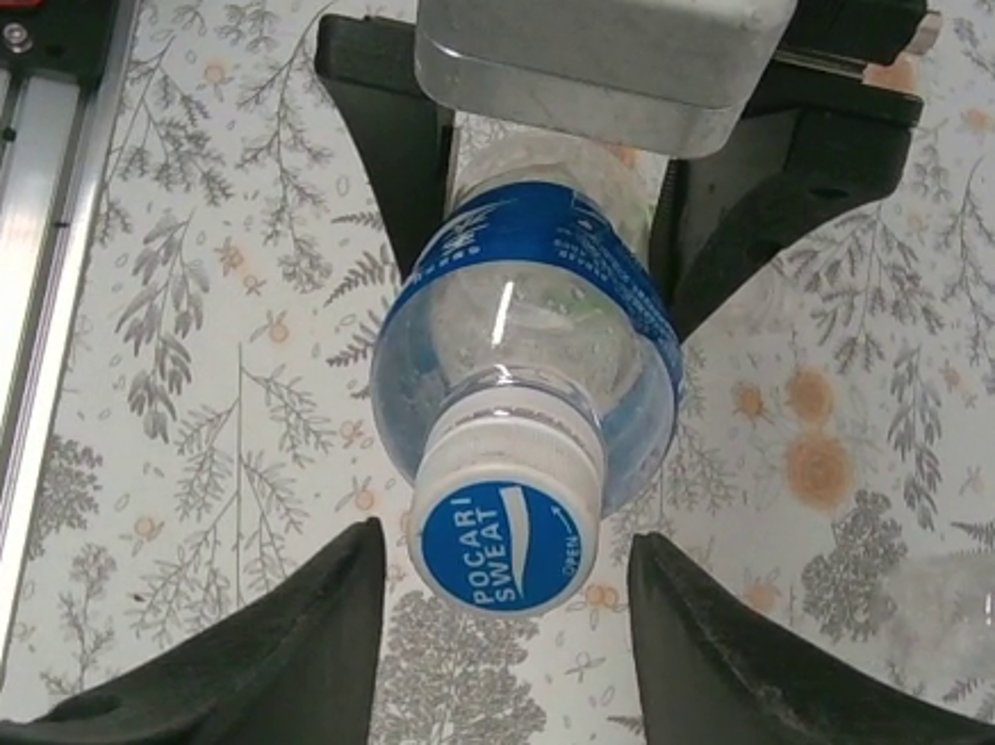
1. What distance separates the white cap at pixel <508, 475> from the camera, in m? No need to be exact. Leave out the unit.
0.13
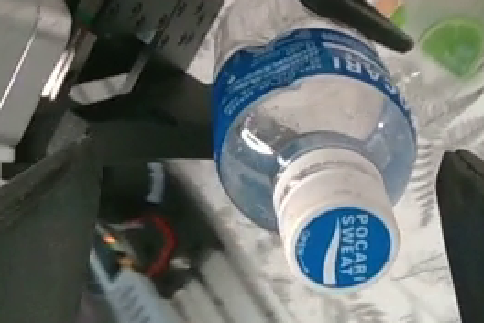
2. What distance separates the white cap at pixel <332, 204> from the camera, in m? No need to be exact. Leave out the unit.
0.18
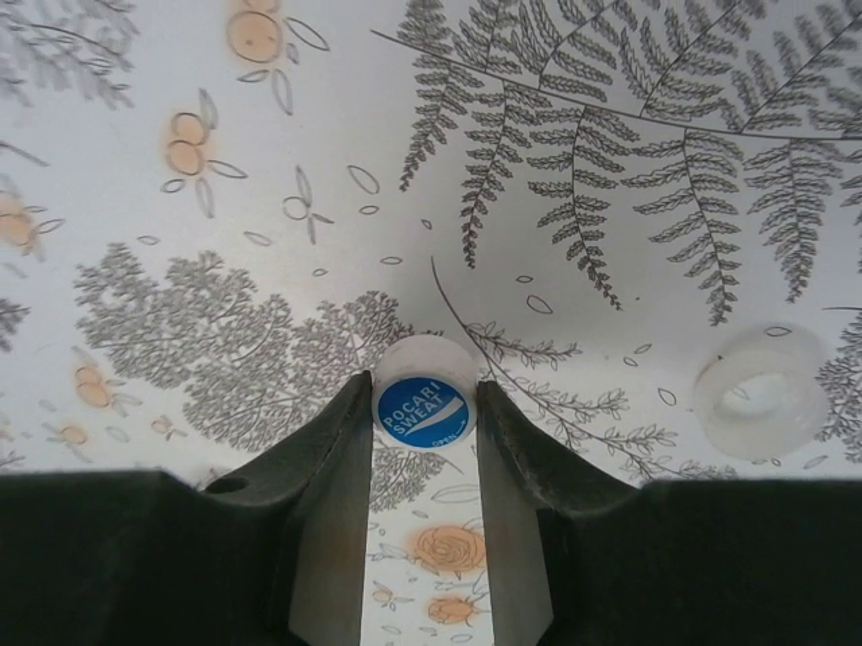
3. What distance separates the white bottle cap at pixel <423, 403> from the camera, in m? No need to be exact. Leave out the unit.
0.14
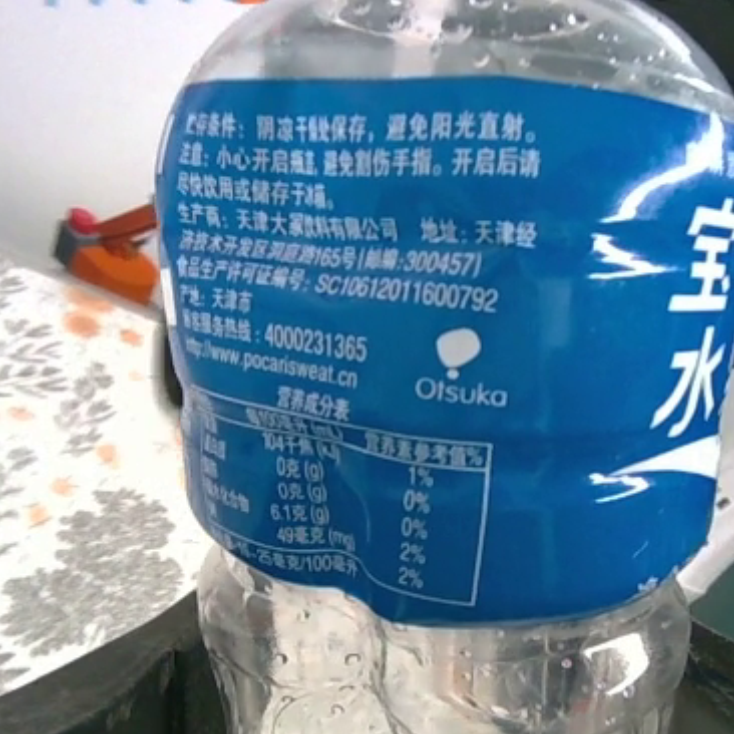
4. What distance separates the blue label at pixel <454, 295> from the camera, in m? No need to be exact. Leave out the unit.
0.06
